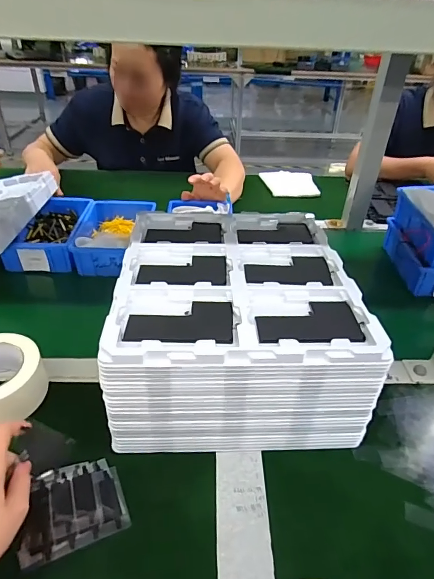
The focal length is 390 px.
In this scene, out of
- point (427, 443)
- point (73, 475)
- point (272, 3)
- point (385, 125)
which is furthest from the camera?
point (272, 3)

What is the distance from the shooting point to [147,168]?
1.140 metres

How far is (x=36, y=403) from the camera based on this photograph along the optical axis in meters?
0.476

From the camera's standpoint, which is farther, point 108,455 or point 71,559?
point 108,455

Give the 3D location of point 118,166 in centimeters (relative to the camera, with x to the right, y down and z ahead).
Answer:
(-29.0, -36.0, 114.1)

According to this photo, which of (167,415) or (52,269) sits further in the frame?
(52,269)

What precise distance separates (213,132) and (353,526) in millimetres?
980

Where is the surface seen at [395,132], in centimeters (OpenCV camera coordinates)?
(56.2, -49.2, 122.5)

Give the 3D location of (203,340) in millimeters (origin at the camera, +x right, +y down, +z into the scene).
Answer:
(-13, 49, 375)

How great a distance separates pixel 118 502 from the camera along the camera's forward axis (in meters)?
0.381

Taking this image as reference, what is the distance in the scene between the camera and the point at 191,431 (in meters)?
0.408

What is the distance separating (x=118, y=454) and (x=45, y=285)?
40.4 centimetres

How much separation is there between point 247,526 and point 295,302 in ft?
0.749

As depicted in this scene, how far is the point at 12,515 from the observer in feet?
1.007

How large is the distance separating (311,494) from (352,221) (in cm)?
62.8

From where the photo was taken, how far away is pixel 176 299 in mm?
430

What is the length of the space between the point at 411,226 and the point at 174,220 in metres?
0.431

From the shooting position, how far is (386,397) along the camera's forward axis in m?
0.507

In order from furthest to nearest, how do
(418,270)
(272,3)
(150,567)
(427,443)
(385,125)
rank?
1. (272,3)
2. (385,125)
3. (418,270)
4. (427,443)
5. (150,567)

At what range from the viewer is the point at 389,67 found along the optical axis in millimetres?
694

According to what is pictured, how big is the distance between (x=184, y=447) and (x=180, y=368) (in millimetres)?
115

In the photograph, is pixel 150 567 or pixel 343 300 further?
pixel 343 300

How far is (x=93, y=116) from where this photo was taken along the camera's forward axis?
3.452 ft
